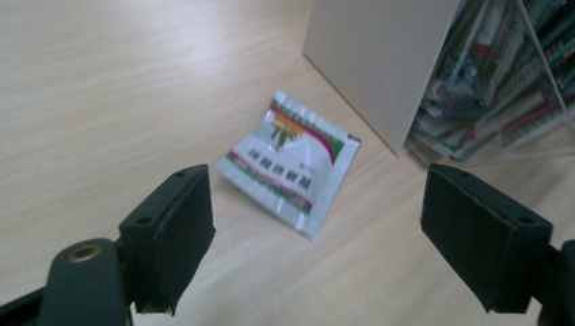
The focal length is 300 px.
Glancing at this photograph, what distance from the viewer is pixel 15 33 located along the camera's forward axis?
21.1 cm

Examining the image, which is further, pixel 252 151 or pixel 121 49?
pixel 121 49

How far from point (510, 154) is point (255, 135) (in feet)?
0.491

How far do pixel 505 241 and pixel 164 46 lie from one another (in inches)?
9.77

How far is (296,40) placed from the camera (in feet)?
0.886

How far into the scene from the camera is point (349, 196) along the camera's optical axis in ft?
0.615

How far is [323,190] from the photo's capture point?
0.605 feet

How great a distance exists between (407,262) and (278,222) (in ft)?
0.256

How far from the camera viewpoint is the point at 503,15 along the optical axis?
0.445 feet

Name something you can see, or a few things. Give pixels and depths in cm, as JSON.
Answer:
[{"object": "sachet", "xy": [288, 163], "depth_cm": 18.3}]

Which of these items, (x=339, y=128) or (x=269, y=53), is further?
(x=269, y=53)

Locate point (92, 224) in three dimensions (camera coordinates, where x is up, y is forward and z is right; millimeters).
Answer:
(-32, 151, -101)

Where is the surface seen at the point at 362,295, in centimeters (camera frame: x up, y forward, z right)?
(-7.0, 15.5, 4.0)

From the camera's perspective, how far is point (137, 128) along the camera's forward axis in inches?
7.36

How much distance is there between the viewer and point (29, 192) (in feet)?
0.506

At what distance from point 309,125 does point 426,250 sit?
10.8cm

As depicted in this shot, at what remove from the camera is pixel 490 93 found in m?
0.161

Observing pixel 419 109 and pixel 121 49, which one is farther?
pixel 121 49
